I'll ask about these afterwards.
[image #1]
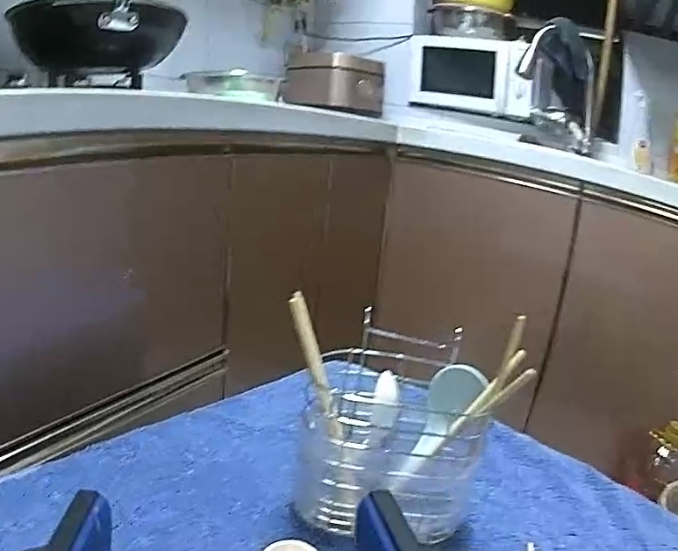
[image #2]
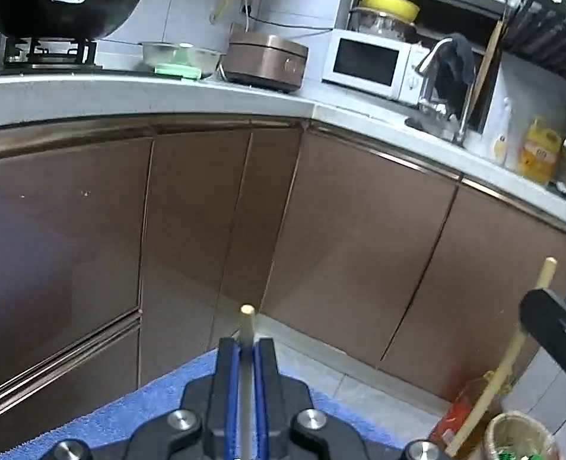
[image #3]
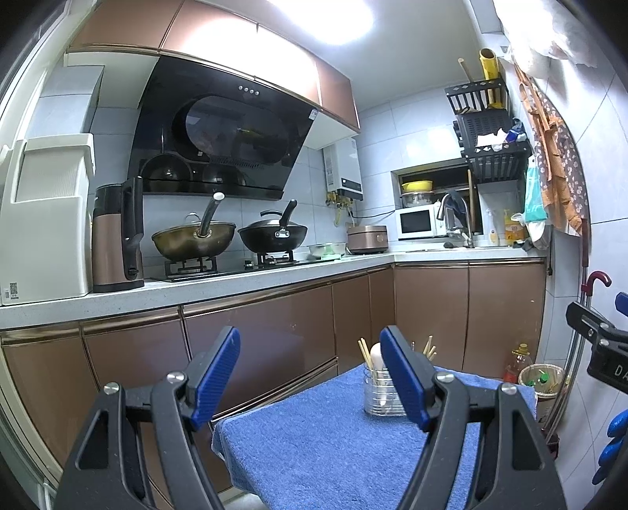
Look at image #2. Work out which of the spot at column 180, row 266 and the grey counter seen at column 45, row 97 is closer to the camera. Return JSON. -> {"estimate": "grey counter seen at column 45, row 97"}
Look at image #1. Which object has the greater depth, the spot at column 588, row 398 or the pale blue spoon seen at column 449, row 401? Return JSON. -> {"estimate": "spot at column 588, row 398"}
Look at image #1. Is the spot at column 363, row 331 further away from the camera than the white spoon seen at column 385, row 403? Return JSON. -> {"estimate": true}
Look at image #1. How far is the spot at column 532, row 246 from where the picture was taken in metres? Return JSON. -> {"estimate_m": 1.159}
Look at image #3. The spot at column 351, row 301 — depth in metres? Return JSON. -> {"estimate_m": 1.022}
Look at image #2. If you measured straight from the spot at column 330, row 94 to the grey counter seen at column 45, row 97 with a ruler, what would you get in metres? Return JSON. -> {"estimate_m": 1.351}
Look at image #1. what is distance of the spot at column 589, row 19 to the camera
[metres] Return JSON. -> {"estimate_m": 1.587}
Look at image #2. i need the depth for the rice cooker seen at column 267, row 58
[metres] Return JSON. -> {"estimate_m": 1.232}
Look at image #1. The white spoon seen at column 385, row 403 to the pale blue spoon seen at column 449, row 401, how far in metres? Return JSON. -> {"estimate_m": 0.072}
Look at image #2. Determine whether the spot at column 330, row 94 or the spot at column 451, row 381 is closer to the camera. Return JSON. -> {"estimate": "spot at column 451, row 381"}
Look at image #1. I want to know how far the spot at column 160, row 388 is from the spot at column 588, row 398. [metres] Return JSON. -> {"estimate_m": 0.950}
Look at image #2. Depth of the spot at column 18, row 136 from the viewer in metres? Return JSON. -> {"estimate_m": 0.286}
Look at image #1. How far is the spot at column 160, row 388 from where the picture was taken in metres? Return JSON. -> {"estimate_m": 0.705}
